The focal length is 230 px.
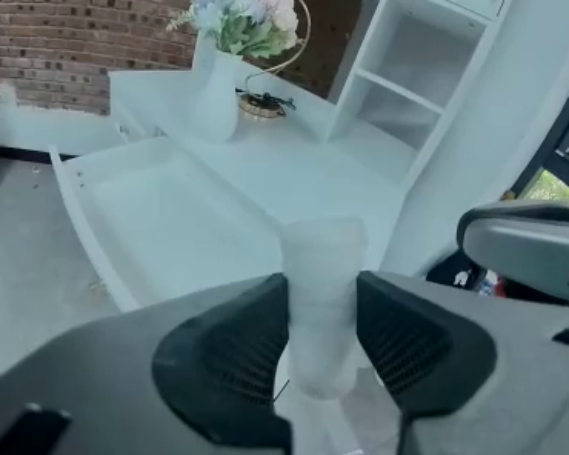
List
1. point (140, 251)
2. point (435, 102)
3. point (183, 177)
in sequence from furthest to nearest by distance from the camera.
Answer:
point (435, 102) > point (183, 177) > point (140, 251)

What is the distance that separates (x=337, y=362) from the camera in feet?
0.43

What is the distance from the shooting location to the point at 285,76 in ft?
3.86

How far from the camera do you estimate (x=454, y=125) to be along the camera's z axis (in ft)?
1.84

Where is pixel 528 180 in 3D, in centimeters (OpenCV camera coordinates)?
(87.3, -10.8, 56.7)

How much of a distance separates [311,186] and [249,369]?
0.44 meters

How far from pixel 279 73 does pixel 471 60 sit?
1087mm

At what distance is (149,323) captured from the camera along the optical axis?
7.4 cm

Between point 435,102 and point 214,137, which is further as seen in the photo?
point 435,102

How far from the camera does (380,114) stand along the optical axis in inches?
33.51

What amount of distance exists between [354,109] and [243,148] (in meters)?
0.43

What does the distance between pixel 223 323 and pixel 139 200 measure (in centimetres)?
52.9

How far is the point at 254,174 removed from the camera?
47.7 cm

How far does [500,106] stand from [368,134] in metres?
0.45

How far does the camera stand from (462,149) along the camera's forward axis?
56.8 cm

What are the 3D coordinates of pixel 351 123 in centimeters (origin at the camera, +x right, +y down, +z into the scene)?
(23.9, -36.7, 74.9)

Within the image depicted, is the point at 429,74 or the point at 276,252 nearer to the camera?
the point at 276,252

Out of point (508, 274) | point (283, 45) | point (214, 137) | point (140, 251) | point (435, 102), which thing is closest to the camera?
point (508, 274)

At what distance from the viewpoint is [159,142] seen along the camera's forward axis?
544 millimetres

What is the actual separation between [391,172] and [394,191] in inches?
4.21

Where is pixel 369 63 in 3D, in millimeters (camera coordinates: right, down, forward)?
(246, -472, 535)

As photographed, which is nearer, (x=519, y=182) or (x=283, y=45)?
(x=283, y=45)

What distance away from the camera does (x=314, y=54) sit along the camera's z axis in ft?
3.63
